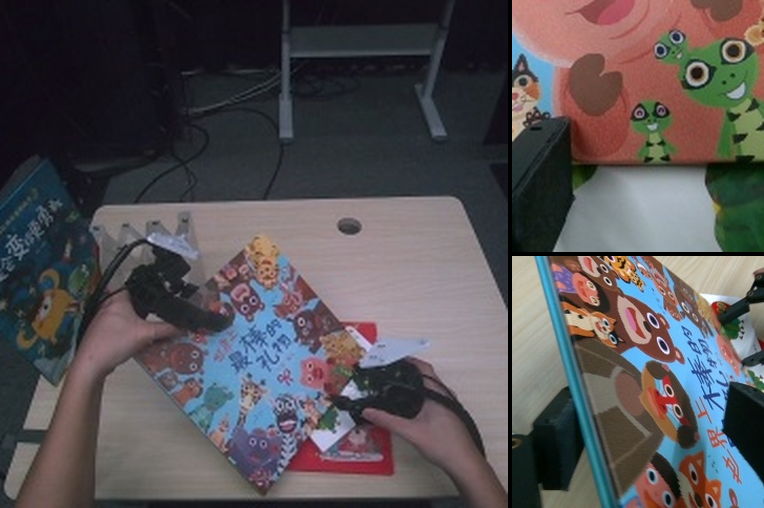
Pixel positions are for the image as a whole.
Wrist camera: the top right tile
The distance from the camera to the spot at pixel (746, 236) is 0.100 metres.
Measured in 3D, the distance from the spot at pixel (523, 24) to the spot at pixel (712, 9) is 0.041 metres.
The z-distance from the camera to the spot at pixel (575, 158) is 0.091 metres.
